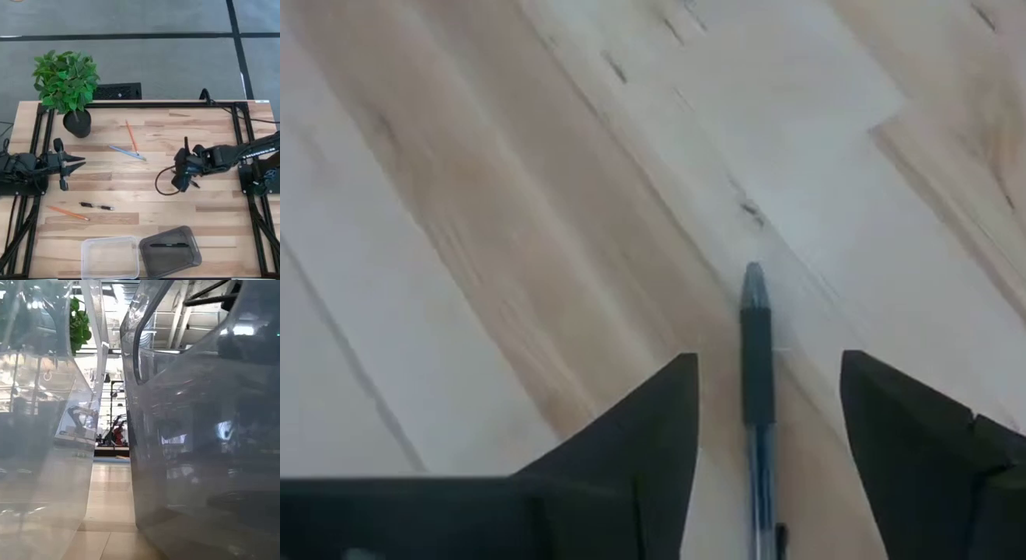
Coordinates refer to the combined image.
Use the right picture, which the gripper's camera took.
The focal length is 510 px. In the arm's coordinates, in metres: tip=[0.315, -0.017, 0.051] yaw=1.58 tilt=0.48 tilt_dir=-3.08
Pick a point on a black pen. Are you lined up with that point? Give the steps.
Black pen: at (755, 337)
Spot straight below the gripper: (759, 358)
Error right in the image: about -0.002 m
Error up in the image: about 0.007 m
Image right, in the arm's axes = (cos(yaw), sin(yaw)) = (cos(1.58), sin(1.58)) = (-0.009, 1.000)
Image up, in the arm's axes = (-sin(yaw), cos(yaw)) = (-1.000, -0.009)
Move = error right * image right + error up * image up = -0.002 * (-0.009, 1.000) + 0.007 * (-1.000, -0.009) = (-0.007, -0.002) m
New position = tip + move = (0.315, -0.017) + (-0.007, -0.002) = (0.308, -0.019) m
Length of the move = sqrt((-0.007)^2 + (-0.002)^2) = 0.007 m
Lined up (within 0.02 m)? 0.007 < 0.02, so yes
